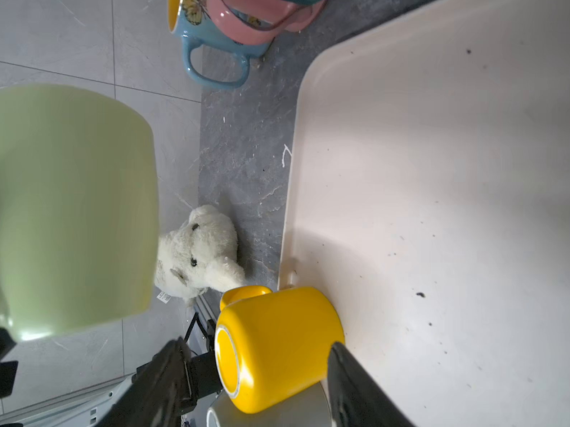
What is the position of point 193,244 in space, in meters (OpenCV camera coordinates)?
(-0.144, 0.046, 0.361)

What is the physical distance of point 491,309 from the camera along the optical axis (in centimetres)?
14.6

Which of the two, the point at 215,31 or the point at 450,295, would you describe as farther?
the point at 215,31

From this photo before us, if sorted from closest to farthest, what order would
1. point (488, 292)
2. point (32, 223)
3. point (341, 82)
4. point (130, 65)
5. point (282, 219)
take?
point (32, 223) → point (488, 292) → point (341, 82) → point (282, 219) → point (130, 65)

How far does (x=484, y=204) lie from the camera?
0.146 m

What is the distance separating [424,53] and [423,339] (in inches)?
6.79

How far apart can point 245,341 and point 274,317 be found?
0.102 ft

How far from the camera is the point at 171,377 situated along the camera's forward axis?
84 mm

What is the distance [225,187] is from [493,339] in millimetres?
383

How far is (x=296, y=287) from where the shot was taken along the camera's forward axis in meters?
0.252

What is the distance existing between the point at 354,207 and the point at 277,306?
102 mm

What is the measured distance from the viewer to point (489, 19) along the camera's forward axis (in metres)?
0.142

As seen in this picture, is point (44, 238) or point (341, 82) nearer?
point (44, 238)

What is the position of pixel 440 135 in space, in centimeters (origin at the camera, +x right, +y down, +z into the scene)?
(9.3, -4.5, 16.1)

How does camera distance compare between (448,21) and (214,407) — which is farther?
(214,407)

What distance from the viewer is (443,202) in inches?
6.36

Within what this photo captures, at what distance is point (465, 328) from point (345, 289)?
85 mm

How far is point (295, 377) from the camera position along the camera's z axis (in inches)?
7.65

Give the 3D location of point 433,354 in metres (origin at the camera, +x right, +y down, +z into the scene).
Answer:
(0.093, 0.084, 0.168)

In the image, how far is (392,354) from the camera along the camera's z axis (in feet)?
0.624

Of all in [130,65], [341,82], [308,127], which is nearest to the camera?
[341,82]

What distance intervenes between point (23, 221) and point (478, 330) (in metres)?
0.228

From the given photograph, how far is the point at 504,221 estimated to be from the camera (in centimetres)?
14.0
